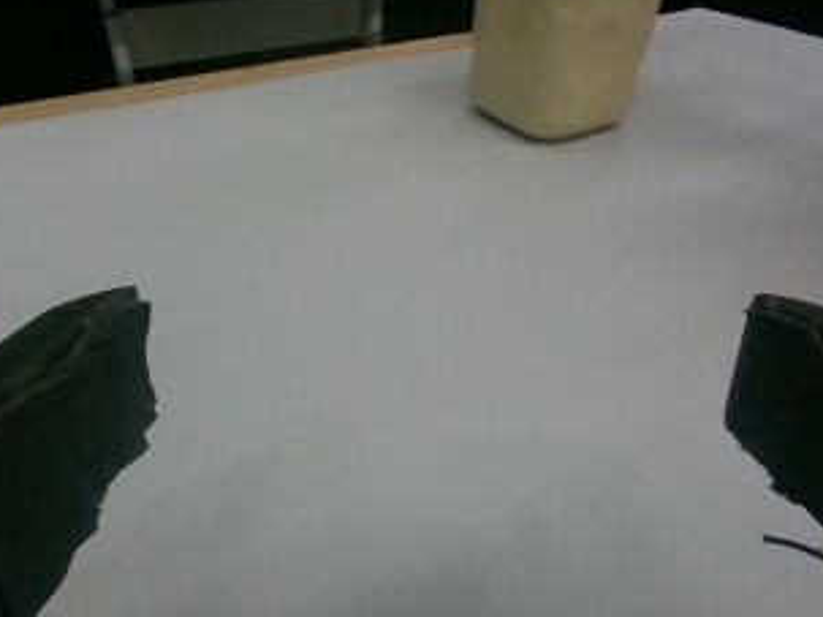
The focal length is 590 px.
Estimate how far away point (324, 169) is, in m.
0.318
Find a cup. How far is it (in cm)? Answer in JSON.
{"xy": [560, 47], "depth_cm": 31.0}
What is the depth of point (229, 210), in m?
0.285
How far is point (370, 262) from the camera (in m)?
0.253
